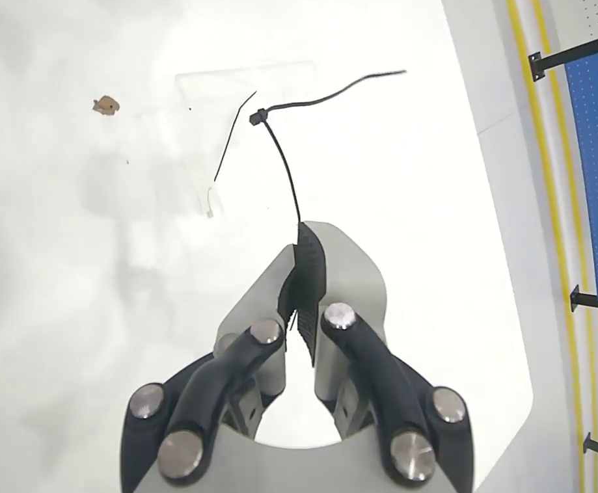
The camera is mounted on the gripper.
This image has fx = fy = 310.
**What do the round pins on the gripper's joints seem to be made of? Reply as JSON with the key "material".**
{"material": "metal"}

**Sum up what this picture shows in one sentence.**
A gripper is holding a thin black cable tie above a white surface with a few small items on it.

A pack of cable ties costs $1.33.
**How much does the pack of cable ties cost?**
$1.33

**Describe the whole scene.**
A robotic gripper with grey and black fingers reaches over a white surface, pinching the end of a thin black strip. Another thin dark strand and a small brown piece lie on the surface. Yellow lines and a blue panel are visible along the right side.

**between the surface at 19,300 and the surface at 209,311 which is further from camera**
surface at 209,311

